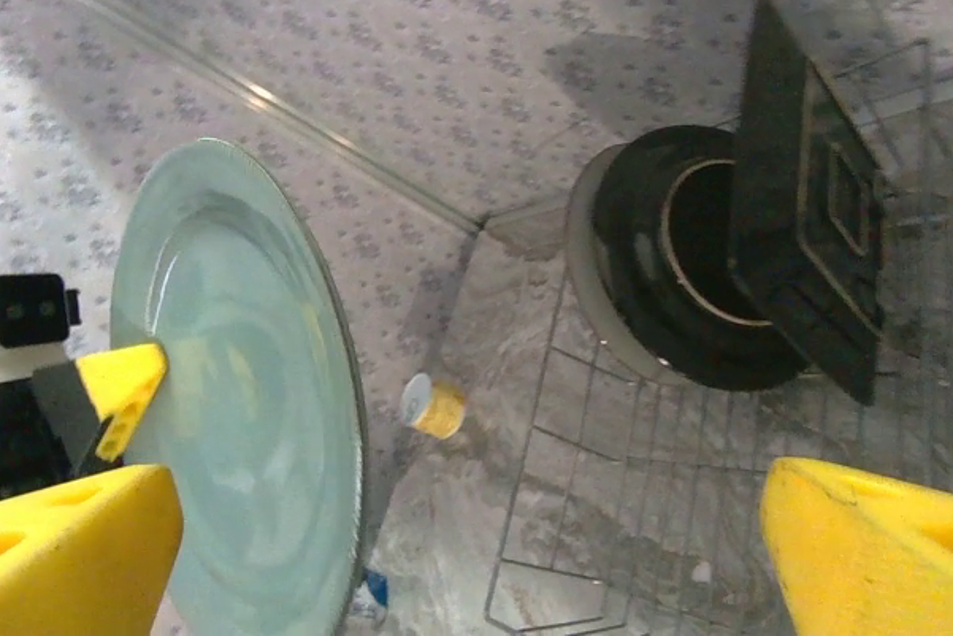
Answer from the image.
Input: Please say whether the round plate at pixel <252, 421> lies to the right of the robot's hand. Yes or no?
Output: no
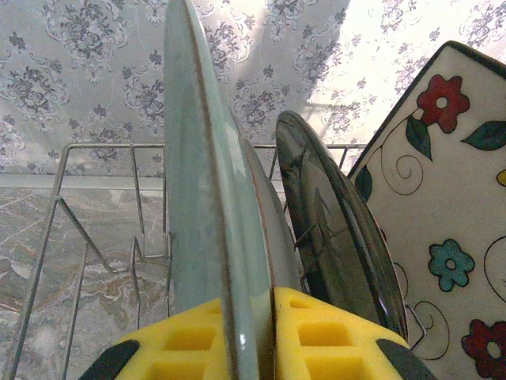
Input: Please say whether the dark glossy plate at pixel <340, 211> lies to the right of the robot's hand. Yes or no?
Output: yes
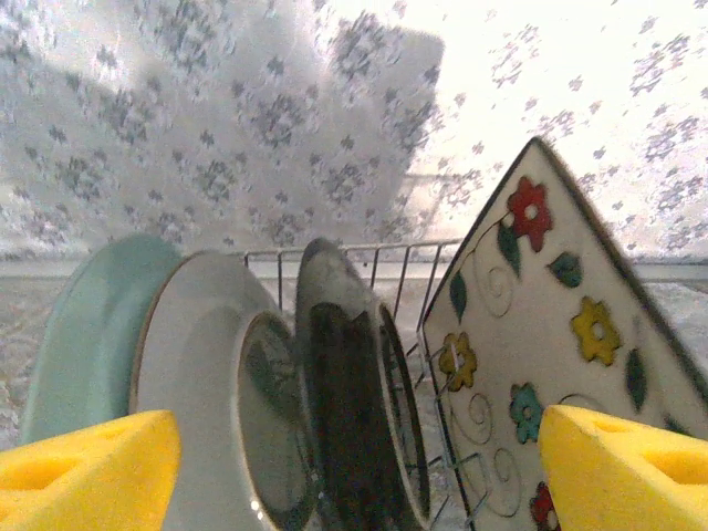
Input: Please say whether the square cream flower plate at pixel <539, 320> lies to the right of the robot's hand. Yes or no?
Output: yes
